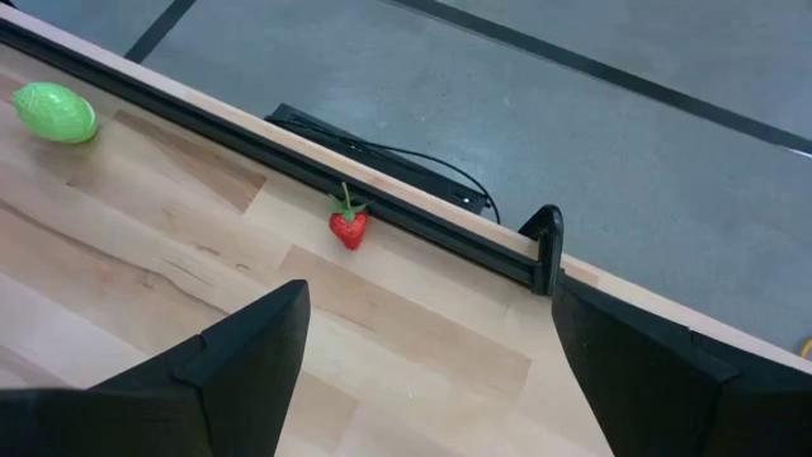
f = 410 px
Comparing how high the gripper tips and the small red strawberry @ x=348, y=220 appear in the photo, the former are lower.
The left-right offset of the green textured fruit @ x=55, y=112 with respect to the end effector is 31.1 cm to the left.
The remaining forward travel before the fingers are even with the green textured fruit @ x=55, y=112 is 26.5 cm.
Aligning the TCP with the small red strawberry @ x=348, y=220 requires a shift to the left.
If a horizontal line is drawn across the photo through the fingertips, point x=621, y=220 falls above it.
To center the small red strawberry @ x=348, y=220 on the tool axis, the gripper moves 5.8 cm to the left and 5.8 cm down.
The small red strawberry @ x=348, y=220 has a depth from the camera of 34.1 cm.
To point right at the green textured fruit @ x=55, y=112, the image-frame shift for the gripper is up.
